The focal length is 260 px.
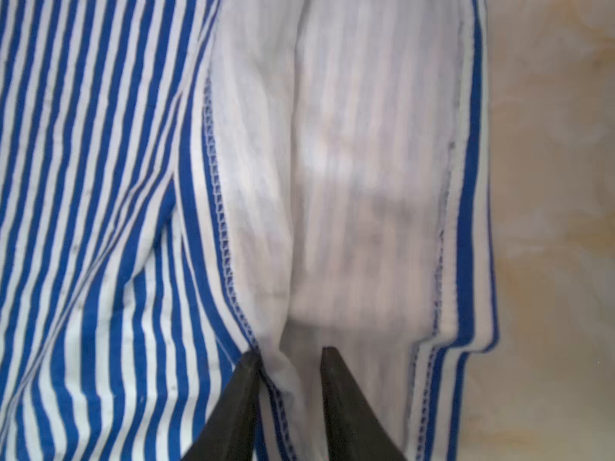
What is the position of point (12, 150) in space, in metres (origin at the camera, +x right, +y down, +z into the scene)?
(-0.138, -0.035, 0.110)

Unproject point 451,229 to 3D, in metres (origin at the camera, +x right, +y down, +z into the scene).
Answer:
(0.052, -0.001, 0.098)

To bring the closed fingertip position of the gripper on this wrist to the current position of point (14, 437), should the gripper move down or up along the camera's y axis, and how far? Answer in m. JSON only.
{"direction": "down", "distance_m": 0.033}

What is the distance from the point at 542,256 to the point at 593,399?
4.7 cm

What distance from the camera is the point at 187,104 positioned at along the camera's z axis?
0.322 ft

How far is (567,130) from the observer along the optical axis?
96mm

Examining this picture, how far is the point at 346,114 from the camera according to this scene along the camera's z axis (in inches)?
3.95

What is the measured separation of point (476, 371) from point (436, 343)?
0.016 meters

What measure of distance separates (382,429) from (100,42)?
0.172m

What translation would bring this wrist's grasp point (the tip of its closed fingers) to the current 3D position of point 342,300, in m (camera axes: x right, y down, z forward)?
(0.021, -0.024, 0.004)

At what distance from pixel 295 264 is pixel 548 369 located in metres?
0.093

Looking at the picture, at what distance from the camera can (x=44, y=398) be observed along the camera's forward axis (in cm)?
10.0

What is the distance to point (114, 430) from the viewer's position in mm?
103

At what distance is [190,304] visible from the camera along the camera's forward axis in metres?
0.101

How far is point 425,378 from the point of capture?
0.321 ft

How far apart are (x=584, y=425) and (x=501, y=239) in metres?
0.063

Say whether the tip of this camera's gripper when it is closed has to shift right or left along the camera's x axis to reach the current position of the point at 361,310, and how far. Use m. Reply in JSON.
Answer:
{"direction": "right", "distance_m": 0.027}

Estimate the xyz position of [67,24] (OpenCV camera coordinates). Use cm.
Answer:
(-11.1, -8.9, 10.9)

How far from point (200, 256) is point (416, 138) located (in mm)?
91

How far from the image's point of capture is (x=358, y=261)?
0.100 meters

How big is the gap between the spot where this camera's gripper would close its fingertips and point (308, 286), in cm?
3.0

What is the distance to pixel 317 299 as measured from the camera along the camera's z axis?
0.100 meters
